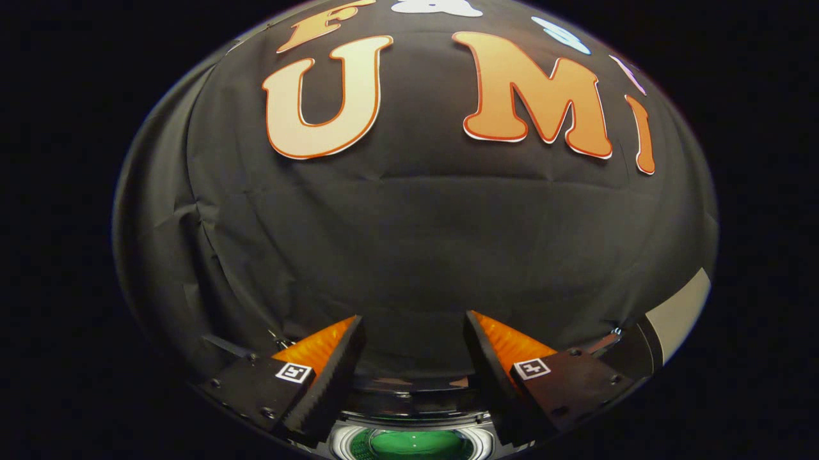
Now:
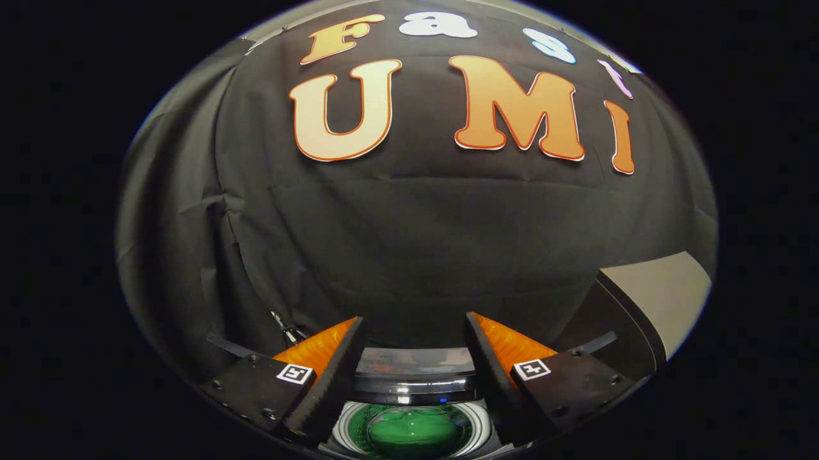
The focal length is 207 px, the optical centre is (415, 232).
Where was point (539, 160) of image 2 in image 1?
[565, 156]
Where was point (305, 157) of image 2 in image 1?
[279, 155]
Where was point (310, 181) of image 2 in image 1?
[288, 183]
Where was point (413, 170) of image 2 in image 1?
[409, 167]
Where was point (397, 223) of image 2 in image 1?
[392, 233]
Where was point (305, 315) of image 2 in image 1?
[298, 325]
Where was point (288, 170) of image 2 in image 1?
[264, 171]
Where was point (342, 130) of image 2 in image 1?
[320, 120]
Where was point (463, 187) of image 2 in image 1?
[473, 188]
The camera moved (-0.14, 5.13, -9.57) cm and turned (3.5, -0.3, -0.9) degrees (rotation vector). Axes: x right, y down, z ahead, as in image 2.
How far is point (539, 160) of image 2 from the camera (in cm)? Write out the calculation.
In image 1: (565, 156)
Lens distortion: too large to triangulate
Depth ≈ 41.3 cm
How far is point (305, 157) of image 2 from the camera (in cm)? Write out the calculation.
In image 1: (279, 155)
Lens distortion: too large to triangulate
Depth ≈ 47.5 cm
